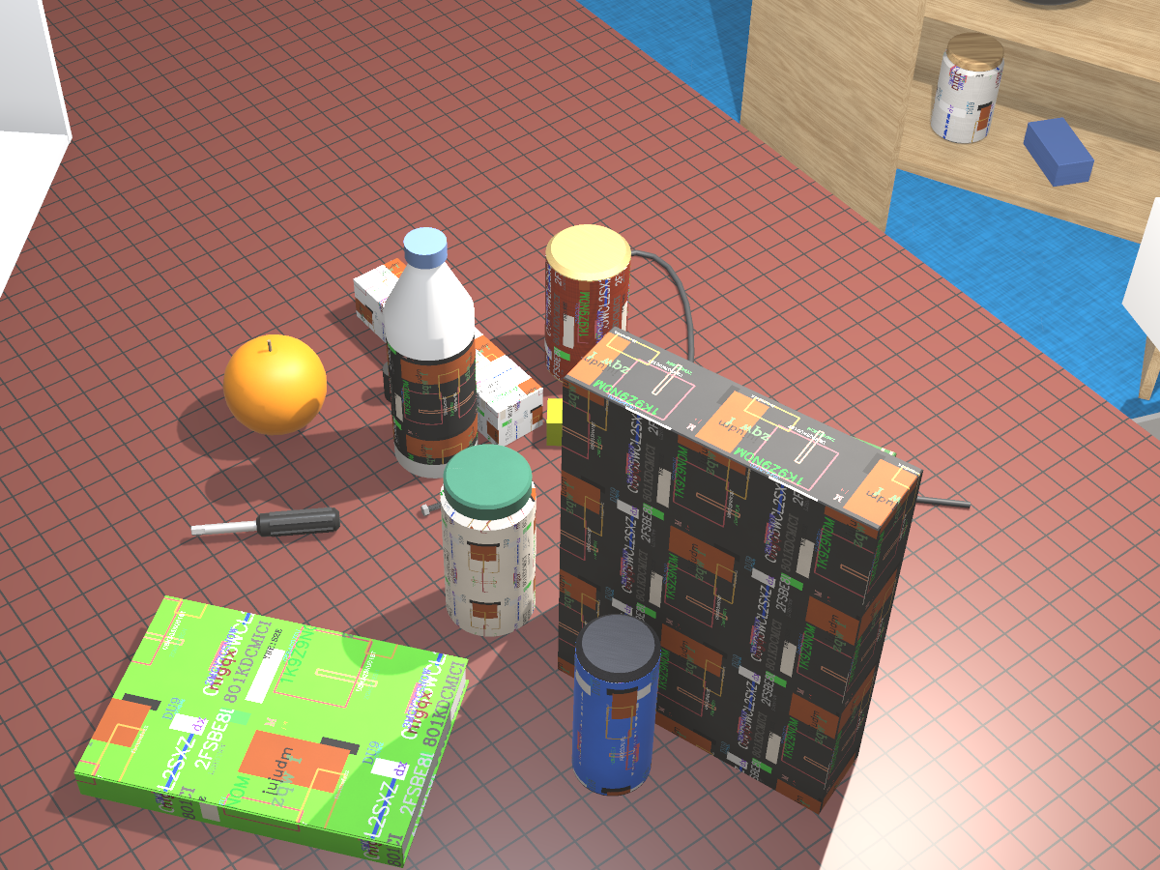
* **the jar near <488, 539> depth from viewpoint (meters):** 1.21
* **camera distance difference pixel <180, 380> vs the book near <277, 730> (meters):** 0.26
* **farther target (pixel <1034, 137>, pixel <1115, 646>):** pixel <1034, 137>
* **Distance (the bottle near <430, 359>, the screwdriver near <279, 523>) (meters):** 0.17
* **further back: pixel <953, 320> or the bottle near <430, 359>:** pixel <953, 320>
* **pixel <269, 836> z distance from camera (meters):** 1.18
